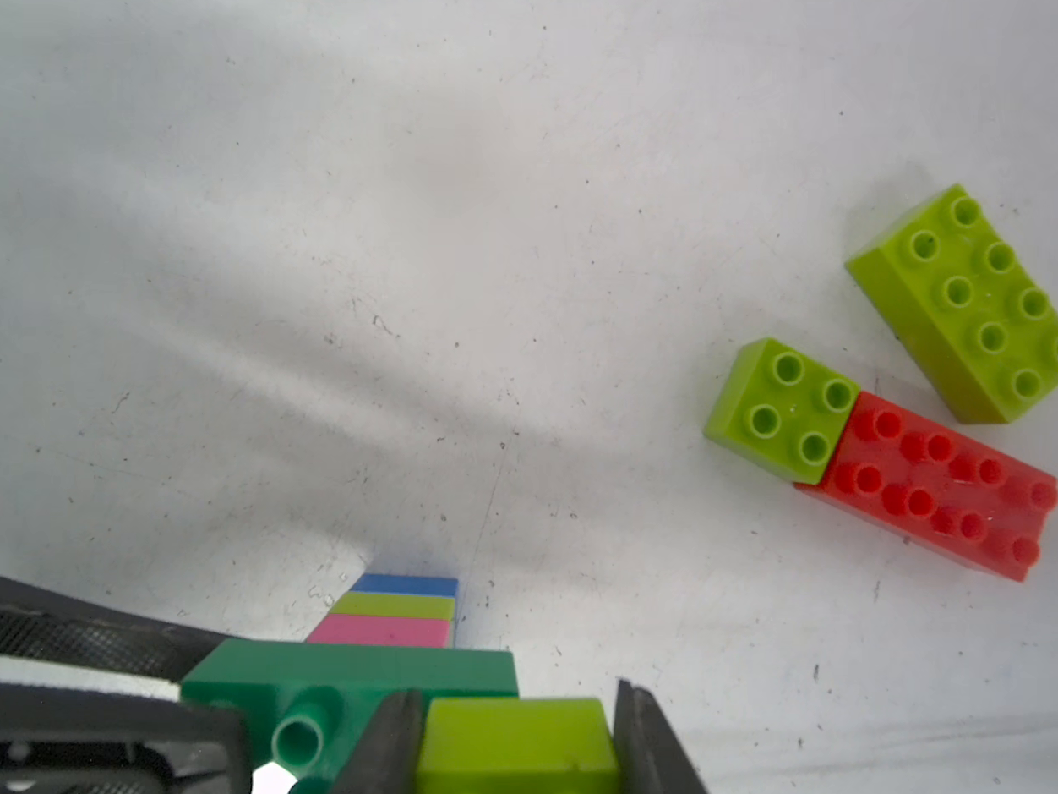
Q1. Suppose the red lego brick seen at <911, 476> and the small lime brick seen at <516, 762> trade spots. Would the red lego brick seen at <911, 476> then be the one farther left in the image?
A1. yes

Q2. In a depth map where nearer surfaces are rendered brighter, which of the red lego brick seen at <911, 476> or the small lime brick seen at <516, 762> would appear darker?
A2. the red lego brick

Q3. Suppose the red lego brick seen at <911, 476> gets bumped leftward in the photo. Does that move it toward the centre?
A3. yes

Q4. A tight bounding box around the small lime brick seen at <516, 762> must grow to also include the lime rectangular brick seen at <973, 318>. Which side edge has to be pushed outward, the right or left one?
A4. right

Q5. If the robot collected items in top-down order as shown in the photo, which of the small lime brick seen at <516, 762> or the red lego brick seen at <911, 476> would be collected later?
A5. the small lime brick

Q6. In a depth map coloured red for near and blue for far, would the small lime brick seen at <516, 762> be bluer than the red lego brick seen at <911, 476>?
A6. no

